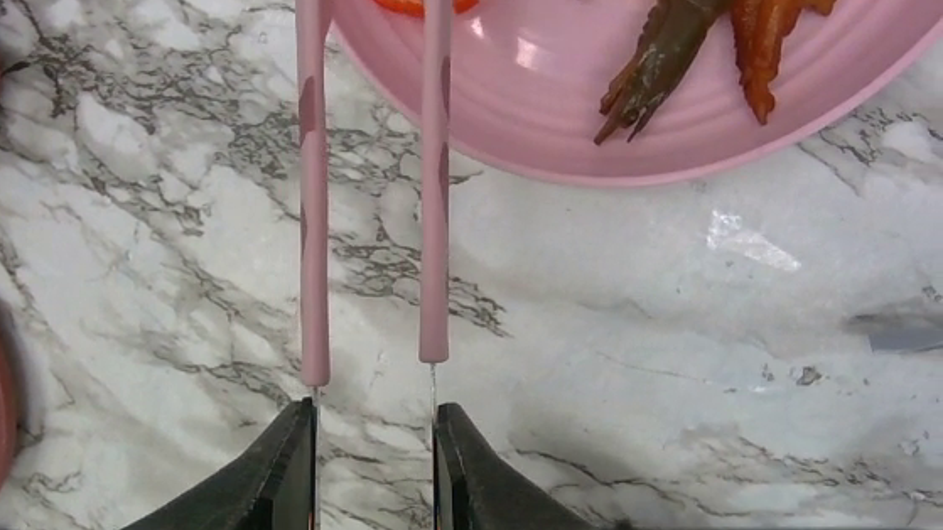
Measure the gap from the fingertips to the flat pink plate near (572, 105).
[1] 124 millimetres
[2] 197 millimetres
1
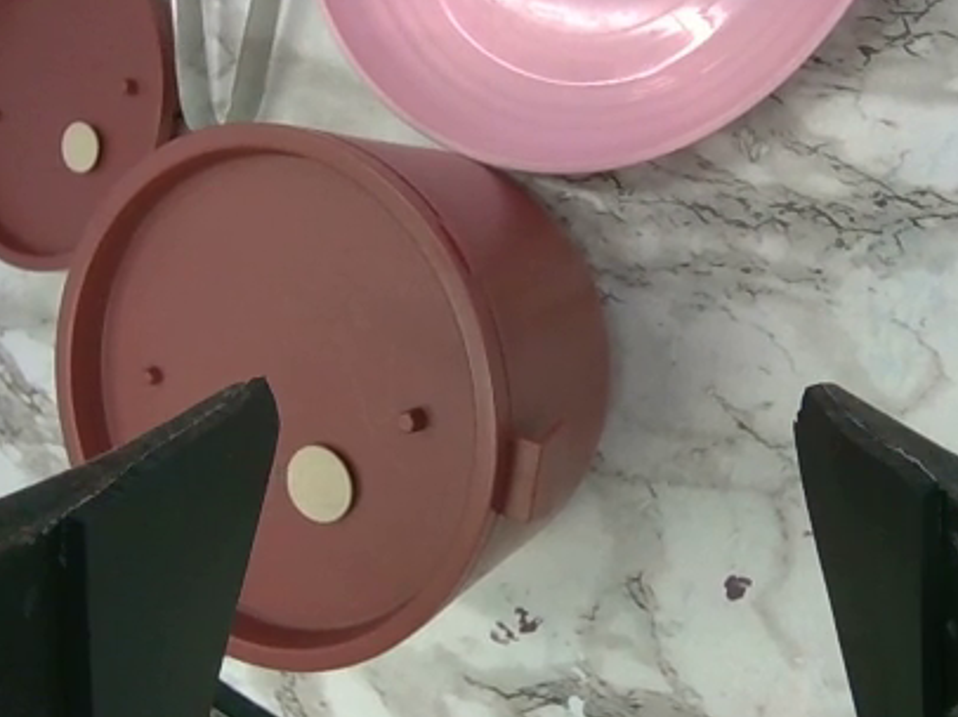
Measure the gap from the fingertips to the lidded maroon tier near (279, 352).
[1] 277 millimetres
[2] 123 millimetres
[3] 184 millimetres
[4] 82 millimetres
2
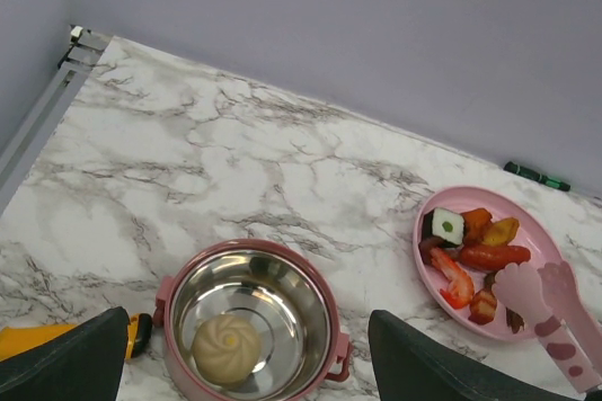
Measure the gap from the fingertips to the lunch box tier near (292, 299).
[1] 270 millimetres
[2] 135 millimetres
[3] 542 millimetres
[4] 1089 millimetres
1
